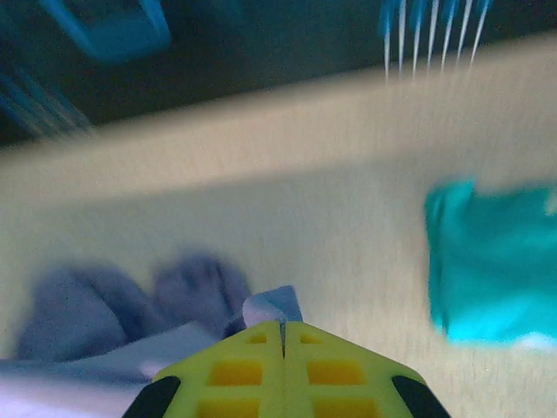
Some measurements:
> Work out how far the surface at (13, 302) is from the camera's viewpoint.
roughly 0.500 m
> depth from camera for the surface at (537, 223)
roughly 0.297 m
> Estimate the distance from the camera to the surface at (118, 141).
roughly 0.598 m
